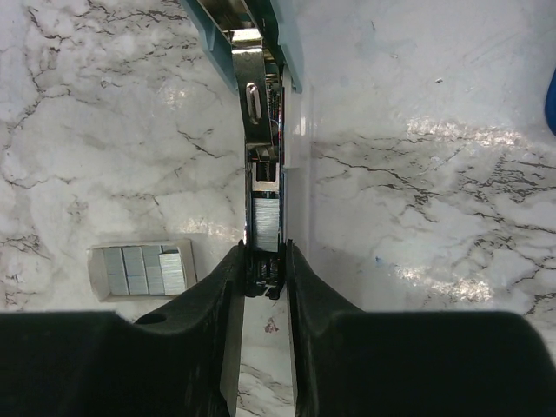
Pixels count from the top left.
Q: Looking at this photo, what's the depth of the surface at (334,147)?
(A) 6 inches (B) 13 inches (C) 3 inches
A: A
Q: Let me check the distance from the surface at (378,123) to the surface at (234,310).
(A) 2 inches (B) 7 inches (C) 4 inches
A: C
Q: How far into the scene is the surface at (176,208), counting from the camera?
(A) 12 inches (B) 20 inches (C) 7 inches (D) 33 inches
A: C
Q: What's the spatial distance between the surface at (447,143) and the surface at (176,208)?
(A) 9 inches (B) 5 inches
A: B
